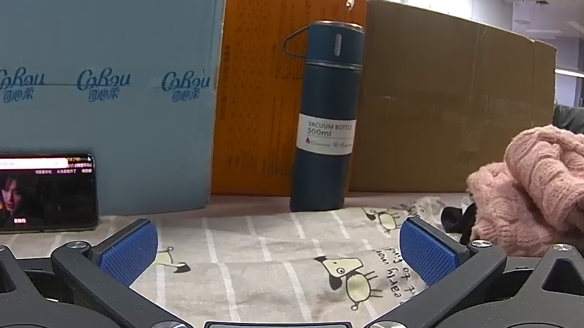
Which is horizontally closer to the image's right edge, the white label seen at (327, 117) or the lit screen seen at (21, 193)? the white label
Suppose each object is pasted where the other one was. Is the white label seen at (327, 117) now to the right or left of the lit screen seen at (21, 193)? left
